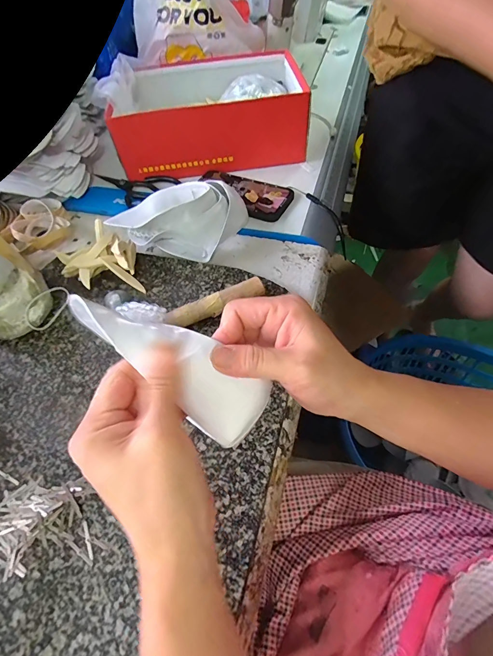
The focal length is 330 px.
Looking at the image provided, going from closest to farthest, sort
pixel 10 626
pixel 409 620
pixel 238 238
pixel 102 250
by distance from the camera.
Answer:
pixel 10 626, pixel 409 620, pixel 102 250, pixel 238 238

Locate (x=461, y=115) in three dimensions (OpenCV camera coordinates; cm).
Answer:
(31.7, -31.4, 48.5)

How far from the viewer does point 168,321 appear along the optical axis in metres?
0.369

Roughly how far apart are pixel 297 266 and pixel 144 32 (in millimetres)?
643

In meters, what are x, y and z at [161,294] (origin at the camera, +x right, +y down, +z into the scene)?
(-0.109, -0.044, 0.423)

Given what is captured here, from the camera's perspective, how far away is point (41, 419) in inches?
13.26

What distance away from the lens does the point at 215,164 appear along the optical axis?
56.8 cm

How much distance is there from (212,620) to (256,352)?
0.427ft

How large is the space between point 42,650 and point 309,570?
23.1cm

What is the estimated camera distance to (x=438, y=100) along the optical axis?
0.489 meters

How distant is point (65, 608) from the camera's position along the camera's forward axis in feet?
0.820

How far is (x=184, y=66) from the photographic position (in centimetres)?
59.8

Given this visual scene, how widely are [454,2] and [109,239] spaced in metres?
0.474

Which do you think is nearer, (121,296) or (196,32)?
(121,296)

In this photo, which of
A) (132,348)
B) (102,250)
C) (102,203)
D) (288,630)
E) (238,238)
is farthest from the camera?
(102,203)

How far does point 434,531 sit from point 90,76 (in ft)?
3.379

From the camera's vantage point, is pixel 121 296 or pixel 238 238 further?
pixel 238 238

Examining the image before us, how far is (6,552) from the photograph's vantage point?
0.272 m

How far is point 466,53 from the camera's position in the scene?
1.194 ft

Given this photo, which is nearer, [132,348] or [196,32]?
[132,348]

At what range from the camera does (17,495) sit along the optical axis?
297 mm

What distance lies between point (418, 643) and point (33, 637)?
0.297 meters

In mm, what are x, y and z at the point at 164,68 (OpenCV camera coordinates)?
(-149, -474, 599)
